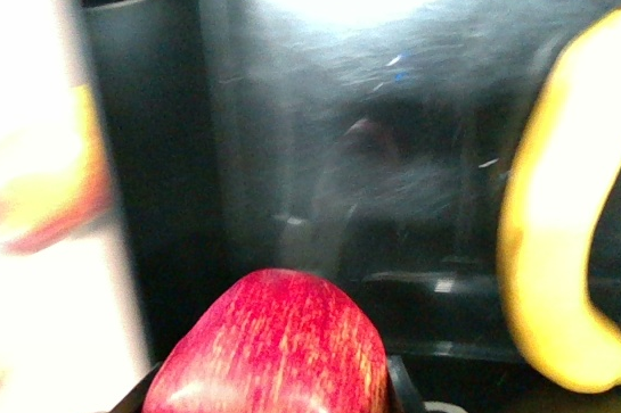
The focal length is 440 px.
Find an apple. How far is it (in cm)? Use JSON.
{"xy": [274, 389], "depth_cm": 10.4}
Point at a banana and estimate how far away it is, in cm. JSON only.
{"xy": [597, 97], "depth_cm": 17.9}
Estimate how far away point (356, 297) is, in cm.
27.0
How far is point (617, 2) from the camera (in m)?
0.189
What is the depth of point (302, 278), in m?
0.140
